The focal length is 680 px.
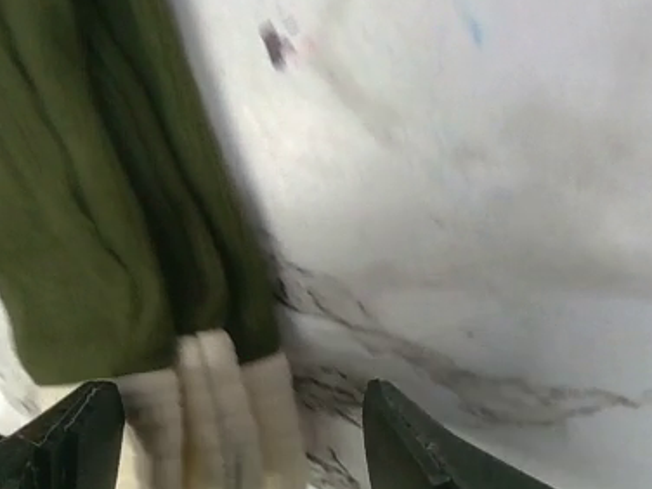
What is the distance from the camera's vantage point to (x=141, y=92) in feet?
0.466

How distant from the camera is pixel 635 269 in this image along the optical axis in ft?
0.411

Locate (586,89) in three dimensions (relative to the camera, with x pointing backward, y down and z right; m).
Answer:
(-0.119, -0.025, 0.043)

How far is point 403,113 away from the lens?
0.132 metres

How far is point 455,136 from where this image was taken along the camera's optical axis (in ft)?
0.425

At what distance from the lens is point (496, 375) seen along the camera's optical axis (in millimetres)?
143

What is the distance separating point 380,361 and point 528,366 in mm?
32

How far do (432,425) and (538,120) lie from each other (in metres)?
0.056

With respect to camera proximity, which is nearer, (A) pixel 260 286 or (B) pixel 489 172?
(B) pixel 489 172

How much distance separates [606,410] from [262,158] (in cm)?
8.7

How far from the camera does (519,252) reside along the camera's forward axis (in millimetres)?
133

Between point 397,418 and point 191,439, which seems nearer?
point 397,418

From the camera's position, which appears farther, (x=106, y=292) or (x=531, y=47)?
(x=106, y=292)

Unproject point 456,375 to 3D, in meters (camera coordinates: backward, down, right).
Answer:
(-0.147, 0.028, 0.028)

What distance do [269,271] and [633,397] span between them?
0.079 metres

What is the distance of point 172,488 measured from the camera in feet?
0.471

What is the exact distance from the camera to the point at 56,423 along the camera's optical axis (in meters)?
0.107

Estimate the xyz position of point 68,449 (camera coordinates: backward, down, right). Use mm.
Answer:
(-102, 32, -41)

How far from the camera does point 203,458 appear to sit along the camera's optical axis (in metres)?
0.146

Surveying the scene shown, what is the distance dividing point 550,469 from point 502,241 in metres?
0.052

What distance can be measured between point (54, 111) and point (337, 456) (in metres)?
0.104
